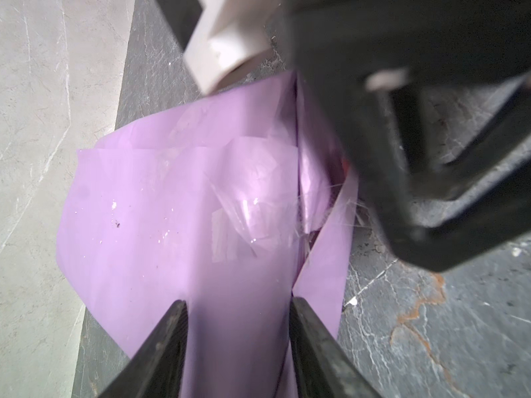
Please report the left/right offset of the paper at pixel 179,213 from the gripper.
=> 0.028 m left
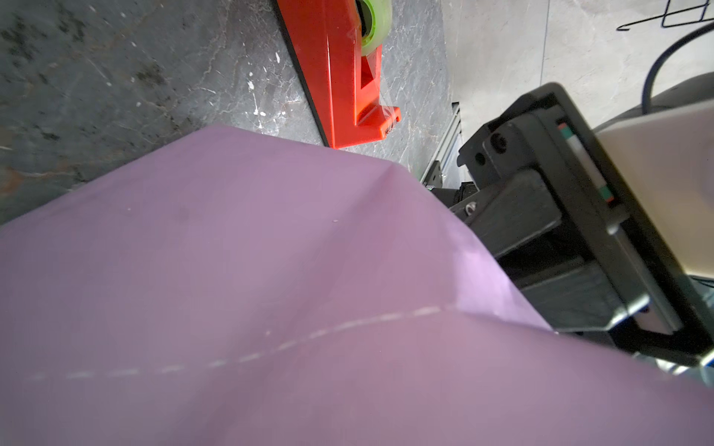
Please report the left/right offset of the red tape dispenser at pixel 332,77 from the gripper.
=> 0.018 m left
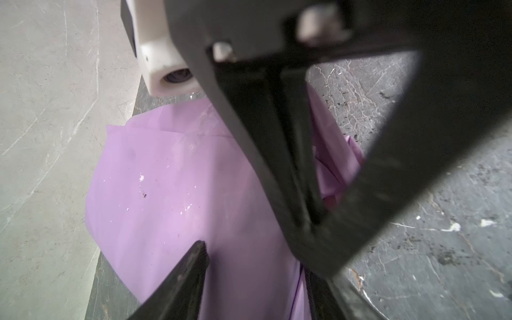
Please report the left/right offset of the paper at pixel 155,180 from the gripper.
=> 0.074 m left
